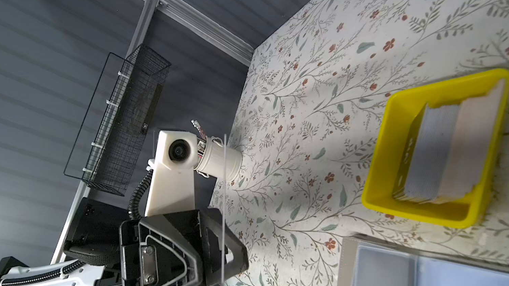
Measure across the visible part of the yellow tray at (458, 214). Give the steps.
Actual size ~ 13.2 cm
Edge pixels: (421, 221), (448, 80)
Size in pixels = sqrt((448 - 421)**2 + (221 - 80)**2) = 144 px
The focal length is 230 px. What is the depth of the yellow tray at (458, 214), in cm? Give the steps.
Depth = focal length * actual size / size in pixels = 230 * 13.2 / 144 = 21.1 cm
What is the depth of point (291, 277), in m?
0.37
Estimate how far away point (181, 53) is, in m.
0.79
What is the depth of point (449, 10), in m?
0.28
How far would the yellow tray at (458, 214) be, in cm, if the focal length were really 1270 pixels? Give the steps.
Depth = focal length * actual size / size in pixels = 1270 * 13.2 / 144 = 116.4 cm
